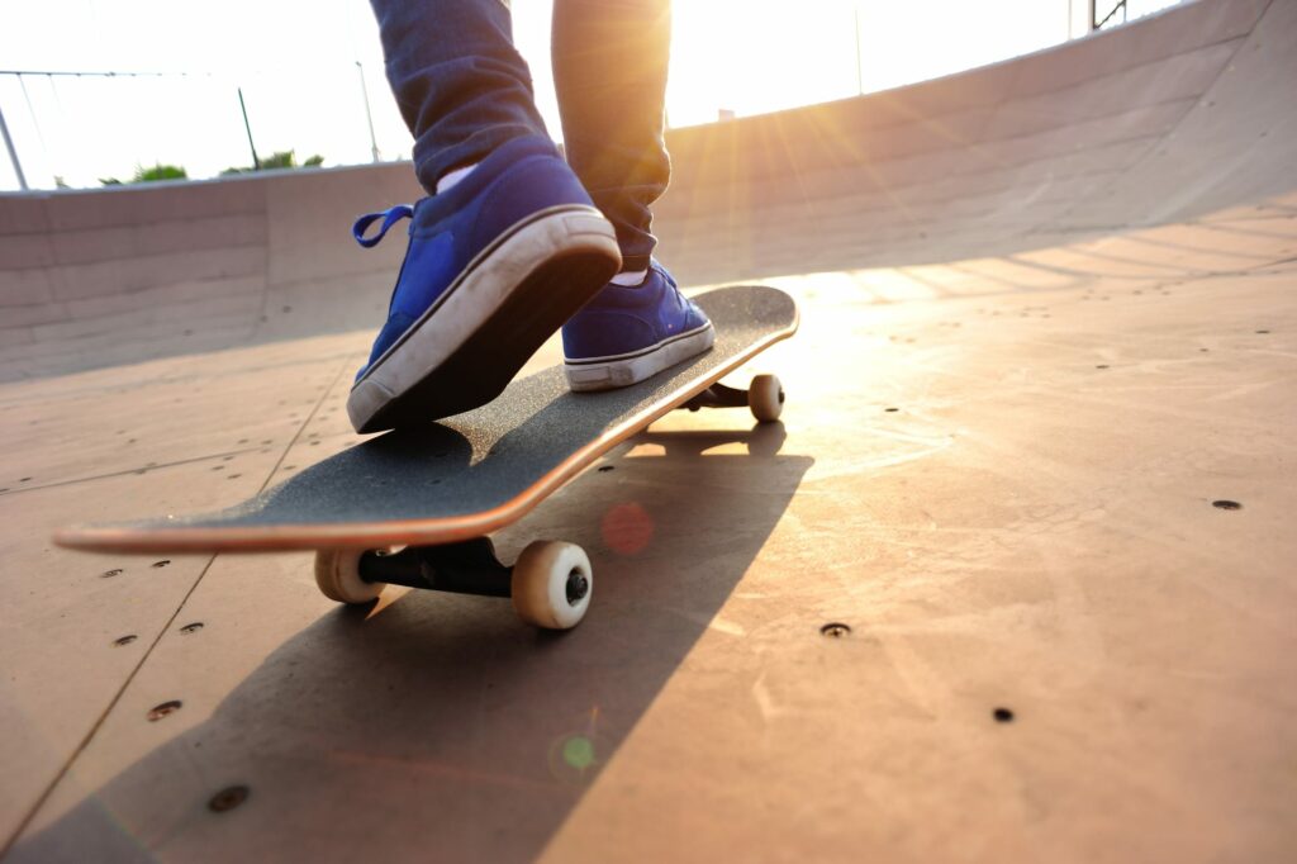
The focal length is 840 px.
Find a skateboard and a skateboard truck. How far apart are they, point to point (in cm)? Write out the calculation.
Skateboard: pixel (470, 483), depth: about 52.2 cm
Skateboard truck: pixel (469, 571), depth: about 54.4 cm
Gap in the image plane: about 5.9 cm
Depth gap = 54.4 - 52.2 = 2.2 cm
Straight-line distance = sqrt(gap in the image plane^2 + depth gap^2) = sqrt(5.9^2 + 2.2^2) = 6.3 cm
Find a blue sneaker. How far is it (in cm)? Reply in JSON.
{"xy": [481, 285], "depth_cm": 52.4}
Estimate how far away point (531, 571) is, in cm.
50.4
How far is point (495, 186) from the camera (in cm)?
54.7
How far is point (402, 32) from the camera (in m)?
0.576
